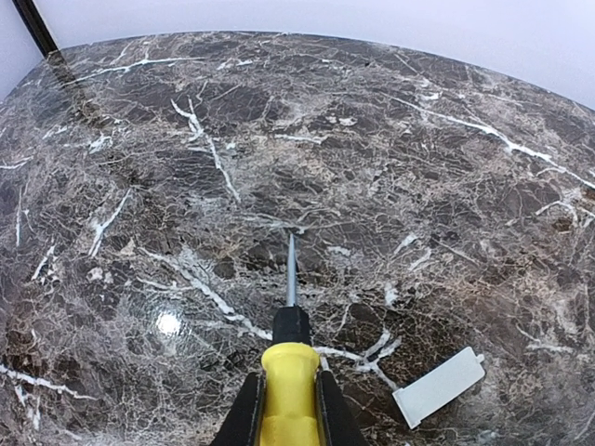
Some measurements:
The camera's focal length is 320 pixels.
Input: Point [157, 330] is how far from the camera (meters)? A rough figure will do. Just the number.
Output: 0.20
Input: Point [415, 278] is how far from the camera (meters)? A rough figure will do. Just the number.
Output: 0.21
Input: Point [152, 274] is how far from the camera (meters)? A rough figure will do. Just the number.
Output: 0.22
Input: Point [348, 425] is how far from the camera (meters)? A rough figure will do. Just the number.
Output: 0.06
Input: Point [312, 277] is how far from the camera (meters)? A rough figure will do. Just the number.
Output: 0.21
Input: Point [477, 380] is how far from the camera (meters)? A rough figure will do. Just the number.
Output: 0.16
